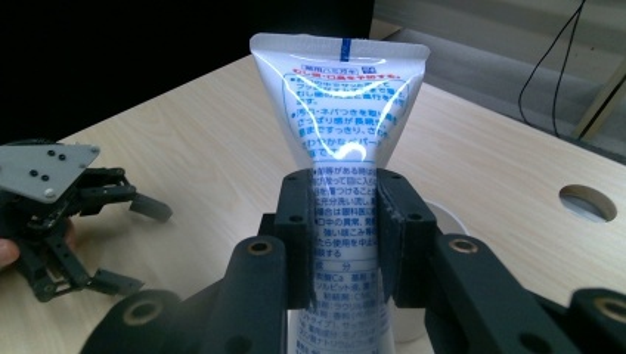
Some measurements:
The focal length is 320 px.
[request] Estimate the camera's range to the toothpaste tube at [340, 126]. I need it in mm. Roughly is fine.
[reply] Roughly 103 millimeters from the viewpoint.
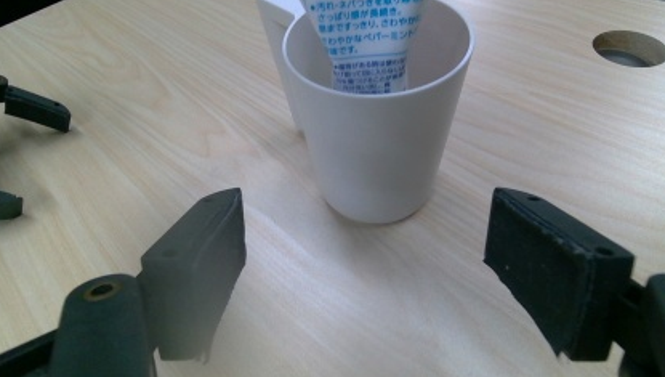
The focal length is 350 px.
[request] Estimate the camera's range to the point at [436, 166]. I need it in mm. Roughly is fine.
[reply] Roughly 175 millimeters from the viewpoint.
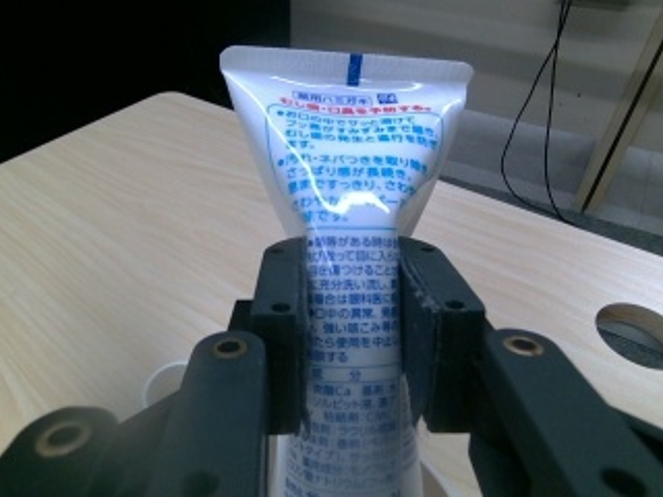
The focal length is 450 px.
[request] Estimate the camera's range to the white tube at [347, 177]. I need it in mm. Roughly is fine.
[reply] Roughly 100 millimeters from the viewpoint.
